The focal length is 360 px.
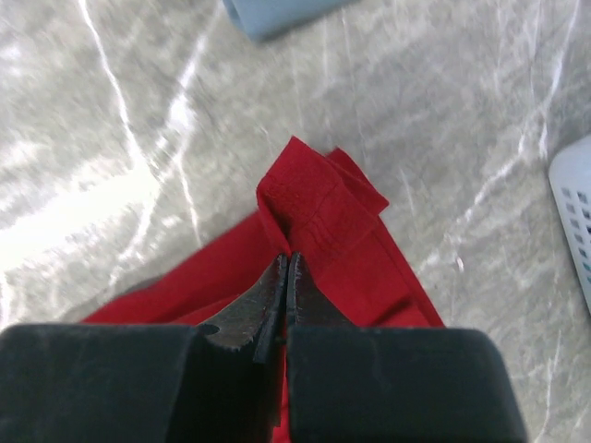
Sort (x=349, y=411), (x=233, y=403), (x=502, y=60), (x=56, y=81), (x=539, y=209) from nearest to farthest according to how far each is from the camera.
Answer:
1. (x=349, y=411)
2. (x=233, y=403)
3. (x=56, y=81)
4. (x=502, y=60)
5. (x=539, y=209)

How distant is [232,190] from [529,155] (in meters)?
0.18

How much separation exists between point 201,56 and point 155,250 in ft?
0.34

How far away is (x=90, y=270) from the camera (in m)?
0.19

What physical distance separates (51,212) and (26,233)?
16mm

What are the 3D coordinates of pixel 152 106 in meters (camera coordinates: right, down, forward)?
(-0.075, -0.056, 0.180)

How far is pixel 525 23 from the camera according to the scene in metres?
0.21

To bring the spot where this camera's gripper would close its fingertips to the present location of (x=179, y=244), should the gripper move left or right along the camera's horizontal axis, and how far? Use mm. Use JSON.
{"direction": "left", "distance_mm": 61}

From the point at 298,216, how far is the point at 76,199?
11.8cm

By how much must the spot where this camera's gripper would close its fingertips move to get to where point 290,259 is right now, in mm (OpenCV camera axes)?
(0, -3, -9)

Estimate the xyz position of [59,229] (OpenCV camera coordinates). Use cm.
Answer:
(-12.2, 0.5, 18.1)

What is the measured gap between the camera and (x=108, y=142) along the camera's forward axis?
0.585ft

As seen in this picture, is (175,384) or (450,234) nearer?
(175,384)

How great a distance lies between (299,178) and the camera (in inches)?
5.62

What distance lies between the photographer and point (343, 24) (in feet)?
0.62

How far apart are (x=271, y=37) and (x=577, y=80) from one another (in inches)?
7.50

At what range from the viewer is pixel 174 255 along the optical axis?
0.19 m

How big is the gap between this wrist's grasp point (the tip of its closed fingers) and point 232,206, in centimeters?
6.2

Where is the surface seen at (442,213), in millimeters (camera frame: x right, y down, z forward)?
(85, -4, 221)

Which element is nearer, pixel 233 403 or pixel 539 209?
pixel 233 403

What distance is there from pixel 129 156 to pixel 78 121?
28 mm

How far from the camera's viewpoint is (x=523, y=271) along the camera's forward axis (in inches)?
9.43

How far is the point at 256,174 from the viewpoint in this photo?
19.5 cm

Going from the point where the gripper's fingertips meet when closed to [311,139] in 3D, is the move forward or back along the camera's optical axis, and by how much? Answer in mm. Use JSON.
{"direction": "forward", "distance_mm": 48}

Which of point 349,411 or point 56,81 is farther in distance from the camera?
point 56,81

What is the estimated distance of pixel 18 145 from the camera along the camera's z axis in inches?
6.73

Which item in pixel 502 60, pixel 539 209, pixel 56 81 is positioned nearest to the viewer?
pixel 56 81
